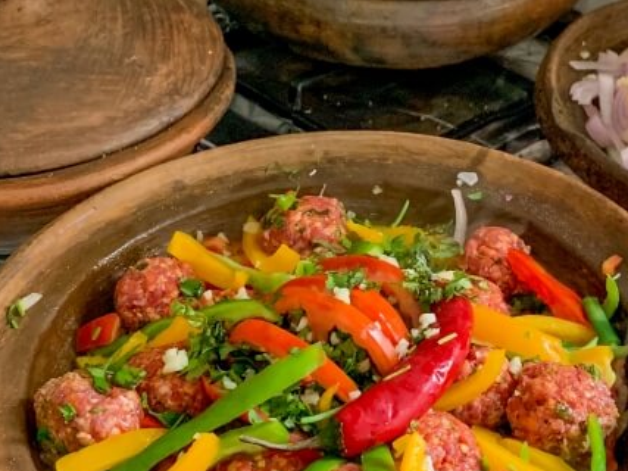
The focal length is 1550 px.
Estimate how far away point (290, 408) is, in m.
0.57
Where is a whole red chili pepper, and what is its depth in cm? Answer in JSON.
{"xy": [409, 383], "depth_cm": 56.8}
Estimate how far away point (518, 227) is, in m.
0.66
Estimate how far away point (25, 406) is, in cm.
58.1
